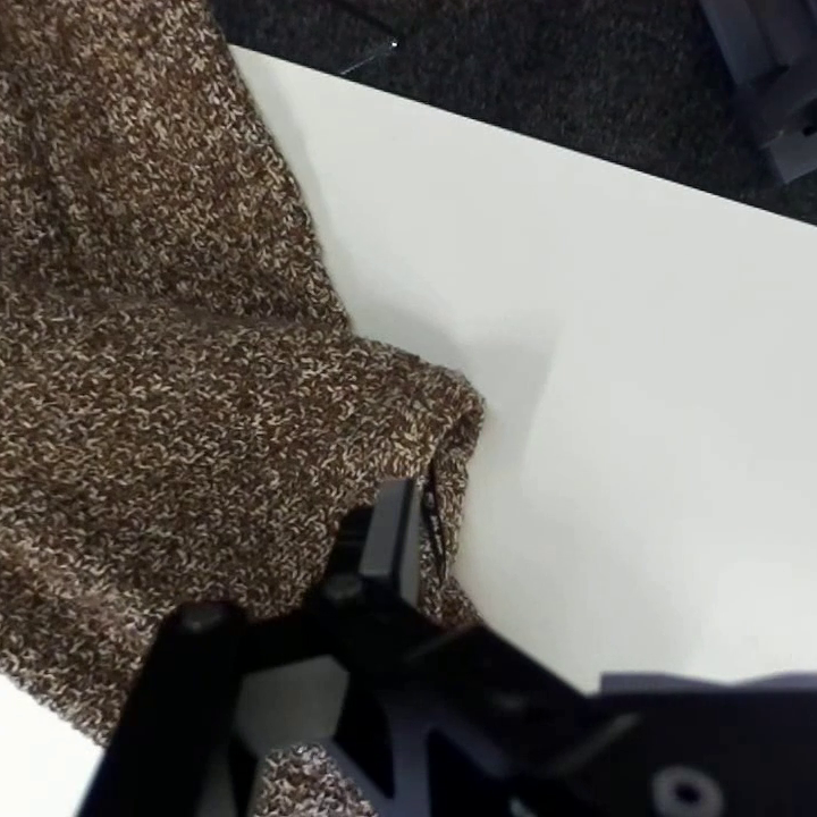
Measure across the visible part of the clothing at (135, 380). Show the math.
True span ≈ 28.8 cm
Edge pixels: (19, 683), (246, 92)
Apparent span = √((246 − 19)² + (683 − 92)²) = 633 px
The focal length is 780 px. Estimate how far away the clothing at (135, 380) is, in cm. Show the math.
Distance from the camera = focal length × true span / apparent span = 780 × 28.8 / 633 = 35.5 cm
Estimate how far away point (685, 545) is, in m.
0.39
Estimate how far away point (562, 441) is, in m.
0.39
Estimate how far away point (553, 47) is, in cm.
104.4
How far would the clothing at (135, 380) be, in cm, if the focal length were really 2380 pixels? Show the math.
Distance from the camera = focal length × true span / apparent span = 2380 × 28.8 / 633 = 108.3 cm
